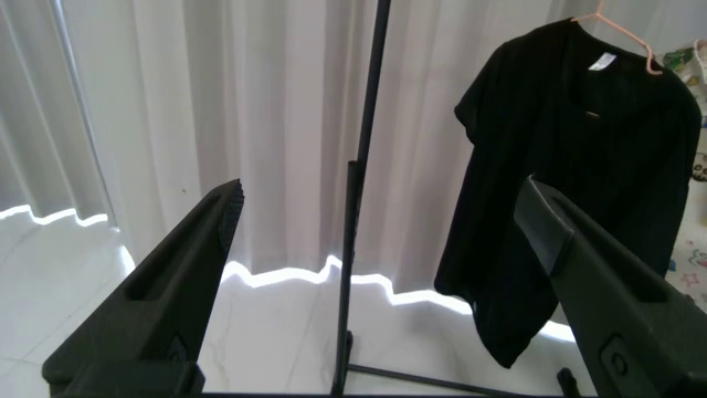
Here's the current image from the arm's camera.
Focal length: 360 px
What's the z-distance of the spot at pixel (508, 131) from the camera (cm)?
approx. 70.1 cm

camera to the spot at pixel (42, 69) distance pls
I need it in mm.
approx. 1247 mm

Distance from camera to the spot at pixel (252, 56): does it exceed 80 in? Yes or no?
no

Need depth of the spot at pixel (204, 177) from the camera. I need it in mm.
approx. 1361 mm

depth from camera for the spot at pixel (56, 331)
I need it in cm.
approx. 114.0 cm

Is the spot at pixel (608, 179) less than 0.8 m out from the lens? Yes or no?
yes

